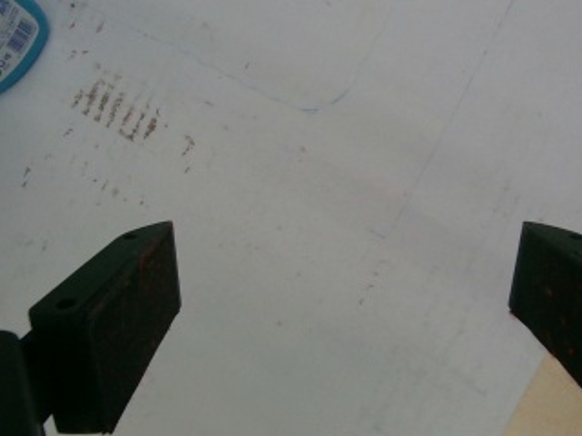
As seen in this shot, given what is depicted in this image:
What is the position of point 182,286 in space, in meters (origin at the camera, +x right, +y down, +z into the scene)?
(-0.069, 0.044, 0.255)

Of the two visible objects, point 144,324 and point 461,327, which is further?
point 461,327

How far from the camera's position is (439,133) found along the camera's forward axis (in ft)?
0.79

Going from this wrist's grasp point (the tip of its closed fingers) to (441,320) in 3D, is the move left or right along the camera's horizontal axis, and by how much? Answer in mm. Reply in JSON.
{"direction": "right", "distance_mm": 75}

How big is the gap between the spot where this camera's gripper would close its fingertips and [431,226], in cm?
14.4

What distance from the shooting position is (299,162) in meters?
0.25

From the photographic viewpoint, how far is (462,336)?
22.7cm

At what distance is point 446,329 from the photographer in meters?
0.23

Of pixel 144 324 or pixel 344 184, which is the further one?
pixel 344 184

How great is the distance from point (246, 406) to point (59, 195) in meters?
0.19

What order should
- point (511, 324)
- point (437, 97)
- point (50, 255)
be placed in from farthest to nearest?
point (50, 255) → point (437, 97) → point (511, 324)

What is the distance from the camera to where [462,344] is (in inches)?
8.92

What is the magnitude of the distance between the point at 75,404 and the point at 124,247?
0.095ft

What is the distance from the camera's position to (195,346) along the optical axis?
250 mm

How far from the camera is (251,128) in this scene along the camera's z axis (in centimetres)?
26.0

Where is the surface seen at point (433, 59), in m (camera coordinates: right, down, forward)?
(0.091, -0.102, 0.248)

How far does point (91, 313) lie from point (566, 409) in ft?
0.84

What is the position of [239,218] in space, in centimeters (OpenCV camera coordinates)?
(-3.3, 0.1, 25.5)

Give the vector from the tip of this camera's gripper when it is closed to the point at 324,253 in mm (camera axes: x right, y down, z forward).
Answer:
(8, 15, 132)

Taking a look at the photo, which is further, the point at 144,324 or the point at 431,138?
the point at 431,138

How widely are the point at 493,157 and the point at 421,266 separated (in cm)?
8.0

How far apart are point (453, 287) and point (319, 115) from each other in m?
0.14

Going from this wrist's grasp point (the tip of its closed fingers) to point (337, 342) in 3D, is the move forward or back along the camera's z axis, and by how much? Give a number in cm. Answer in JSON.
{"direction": "forward", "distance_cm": 12.5}

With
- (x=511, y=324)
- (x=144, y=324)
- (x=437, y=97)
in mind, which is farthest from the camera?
(x=437, y=97)

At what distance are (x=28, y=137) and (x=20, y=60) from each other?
5.2cm

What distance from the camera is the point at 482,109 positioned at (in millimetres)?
240

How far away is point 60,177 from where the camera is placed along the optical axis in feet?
0.91
